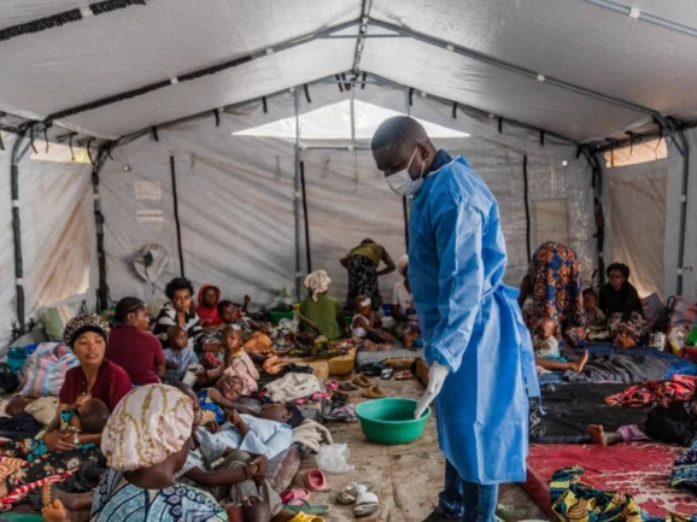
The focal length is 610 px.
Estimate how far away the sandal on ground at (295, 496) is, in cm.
296.7
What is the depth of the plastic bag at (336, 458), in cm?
335.2
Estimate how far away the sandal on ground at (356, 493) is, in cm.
300.4
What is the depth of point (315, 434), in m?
3.605
